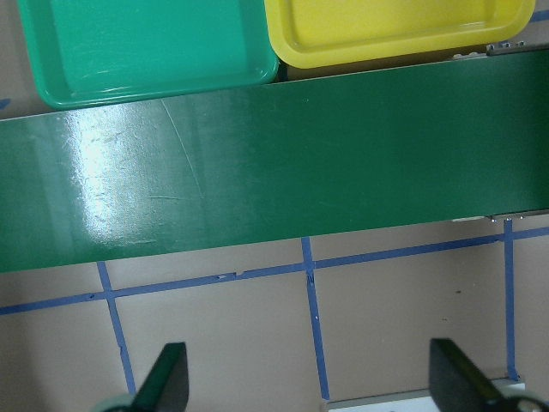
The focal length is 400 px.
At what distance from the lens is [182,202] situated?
38.6 centimetres

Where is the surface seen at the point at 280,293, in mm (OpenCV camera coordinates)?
(6, 107, 485)

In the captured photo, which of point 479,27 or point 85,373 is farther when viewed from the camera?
point 85,373

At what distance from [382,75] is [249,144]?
0.447 feet

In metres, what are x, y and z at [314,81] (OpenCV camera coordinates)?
(0.035, -0.114, 0.363)

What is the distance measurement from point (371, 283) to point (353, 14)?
0.993 ft

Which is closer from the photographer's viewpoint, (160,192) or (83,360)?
(160,192)

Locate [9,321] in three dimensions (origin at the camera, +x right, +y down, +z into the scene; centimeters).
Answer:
(-33.2, 14.4, 49.4)

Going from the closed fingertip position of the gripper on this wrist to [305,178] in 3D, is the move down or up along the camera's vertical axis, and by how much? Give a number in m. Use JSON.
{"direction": "up", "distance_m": 0.084}

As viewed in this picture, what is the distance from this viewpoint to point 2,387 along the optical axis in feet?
1.689

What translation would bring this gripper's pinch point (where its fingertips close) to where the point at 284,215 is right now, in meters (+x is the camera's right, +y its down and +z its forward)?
(-0.004, -0.048, 0.228)

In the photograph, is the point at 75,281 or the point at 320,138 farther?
the point at 75,281

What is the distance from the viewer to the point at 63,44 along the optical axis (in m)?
0.419

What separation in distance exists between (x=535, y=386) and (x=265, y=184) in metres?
0.451

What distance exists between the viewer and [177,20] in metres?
0.415

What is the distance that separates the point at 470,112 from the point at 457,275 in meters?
0.207

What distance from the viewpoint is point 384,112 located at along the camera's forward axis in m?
0.369

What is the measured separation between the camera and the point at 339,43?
42.0 cm

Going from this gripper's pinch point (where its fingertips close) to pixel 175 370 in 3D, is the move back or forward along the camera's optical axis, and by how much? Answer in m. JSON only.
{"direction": "back", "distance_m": 0.030}

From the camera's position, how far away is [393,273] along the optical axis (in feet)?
1.572

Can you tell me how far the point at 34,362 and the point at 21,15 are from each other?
0.410 m

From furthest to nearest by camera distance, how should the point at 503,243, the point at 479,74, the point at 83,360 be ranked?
the point at 83,360 → the point at 503,243 → the point at 479,74

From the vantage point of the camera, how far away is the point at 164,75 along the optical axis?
426mm

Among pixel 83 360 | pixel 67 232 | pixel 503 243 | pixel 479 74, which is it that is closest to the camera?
pixel 479 74

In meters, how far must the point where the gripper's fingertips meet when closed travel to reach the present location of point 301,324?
0.347

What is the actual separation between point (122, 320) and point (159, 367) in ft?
1.340

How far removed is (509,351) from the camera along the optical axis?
1.651ft
